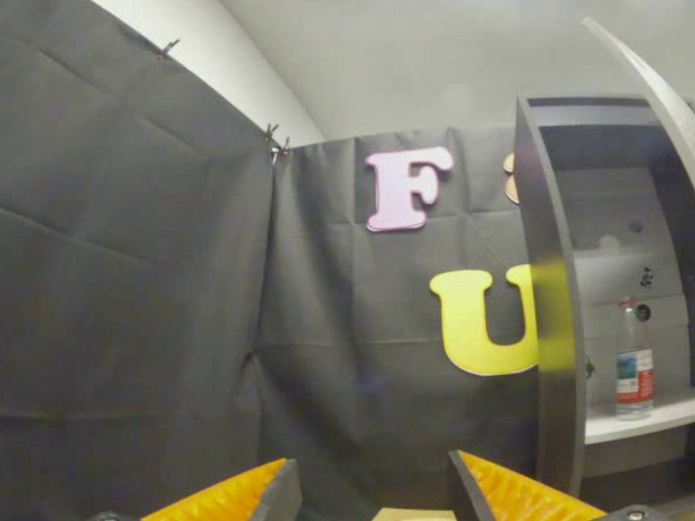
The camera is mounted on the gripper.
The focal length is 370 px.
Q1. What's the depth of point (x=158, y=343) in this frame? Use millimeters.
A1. 723 millimeters

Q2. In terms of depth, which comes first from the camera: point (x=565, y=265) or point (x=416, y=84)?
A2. point (x=565, y=265)

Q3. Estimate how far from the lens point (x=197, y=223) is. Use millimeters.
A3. 932 millimeters

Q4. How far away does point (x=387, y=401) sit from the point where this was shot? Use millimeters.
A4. 869 millimeters

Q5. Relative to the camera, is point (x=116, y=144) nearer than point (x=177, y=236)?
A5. yes

